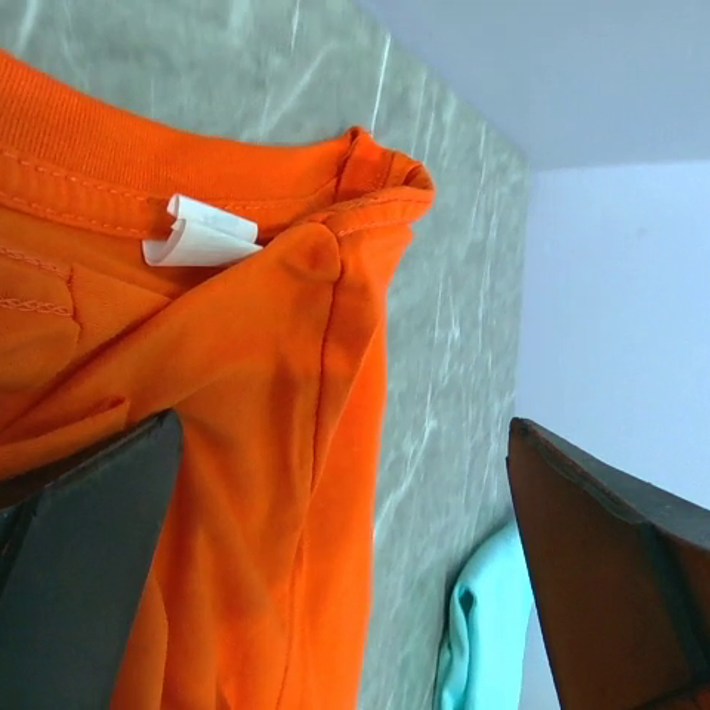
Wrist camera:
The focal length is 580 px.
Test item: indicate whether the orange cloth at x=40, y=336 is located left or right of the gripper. I'd say left.
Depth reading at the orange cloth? I'd say 10.9 centimetres.
